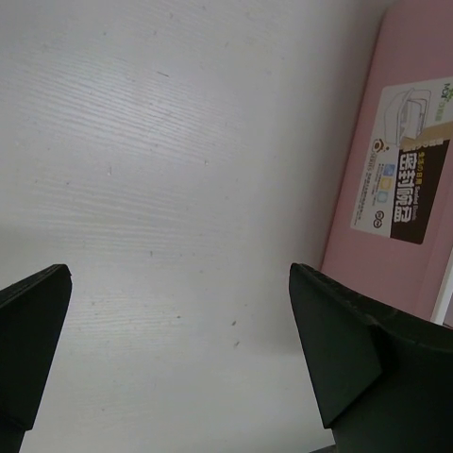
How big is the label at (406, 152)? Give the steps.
Physical size ≈ 14.8 cm
Edge pixels: (387, 236), (424, 81)
Apparent size = √((424 − 387)² + (236 − 81)²) = 159 px
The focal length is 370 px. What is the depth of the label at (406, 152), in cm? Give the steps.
Depth = focal length × physical size / apparent size = 370 × 14.8 / 159 = 34.4 cm
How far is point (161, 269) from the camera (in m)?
0.33
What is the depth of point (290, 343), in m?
0.45
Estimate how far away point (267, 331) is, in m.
0.42
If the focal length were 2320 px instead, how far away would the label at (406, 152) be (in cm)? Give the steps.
Depth = focal length × physical size / apparent size = 2320 × 14.8 / 159 = 215.9 cm
